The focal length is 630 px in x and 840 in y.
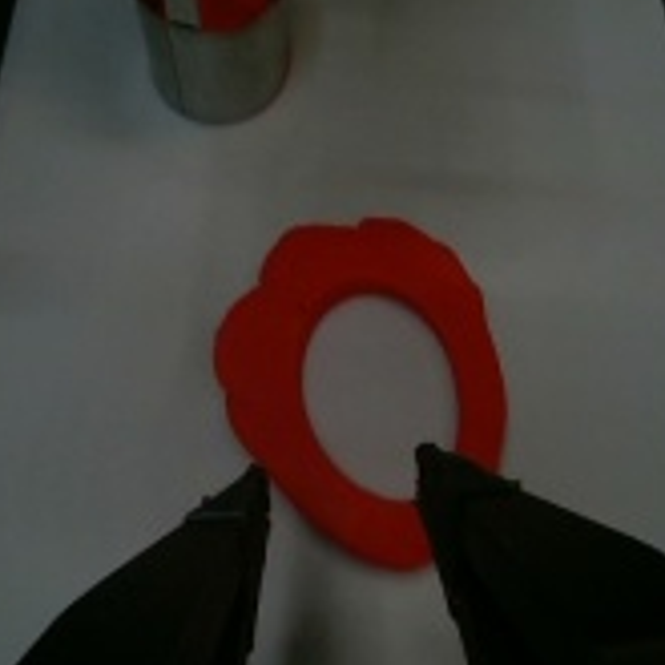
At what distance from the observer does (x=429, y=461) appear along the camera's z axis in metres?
0.136

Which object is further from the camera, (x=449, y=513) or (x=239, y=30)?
(x=239, y=30)

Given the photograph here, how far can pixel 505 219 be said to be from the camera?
0.233 metres

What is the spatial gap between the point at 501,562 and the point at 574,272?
0.148 metres

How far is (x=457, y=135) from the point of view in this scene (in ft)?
0.810

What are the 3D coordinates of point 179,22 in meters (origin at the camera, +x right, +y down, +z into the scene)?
(-0.052, -0.078, 0.218)

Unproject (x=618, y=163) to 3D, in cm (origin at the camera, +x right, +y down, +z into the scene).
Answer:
(11.1, -4.9, 24.7)

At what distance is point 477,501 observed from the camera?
0.364ft

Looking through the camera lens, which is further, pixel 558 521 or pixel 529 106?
pixel 529 106

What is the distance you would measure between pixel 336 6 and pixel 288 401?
0.461 ft

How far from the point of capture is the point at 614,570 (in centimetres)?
8.4

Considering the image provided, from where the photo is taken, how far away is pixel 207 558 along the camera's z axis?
9.8 centimetres

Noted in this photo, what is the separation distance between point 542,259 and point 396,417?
7.2cm

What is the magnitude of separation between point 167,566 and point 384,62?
0.661ft

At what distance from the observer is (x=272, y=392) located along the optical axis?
0.196 meters

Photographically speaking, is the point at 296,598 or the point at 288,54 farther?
the point at 288,54

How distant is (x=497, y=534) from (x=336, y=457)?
0.098 meters

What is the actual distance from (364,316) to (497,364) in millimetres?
45

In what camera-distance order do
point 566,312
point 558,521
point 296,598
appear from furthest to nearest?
point 566,312 > point 296,598 > point 558,521

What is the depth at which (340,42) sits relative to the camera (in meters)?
0.262

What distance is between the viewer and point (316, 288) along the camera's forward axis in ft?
0.695

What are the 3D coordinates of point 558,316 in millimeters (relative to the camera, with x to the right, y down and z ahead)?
(78, -4, 218)

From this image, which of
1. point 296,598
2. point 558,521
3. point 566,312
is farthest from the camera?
point 566,312
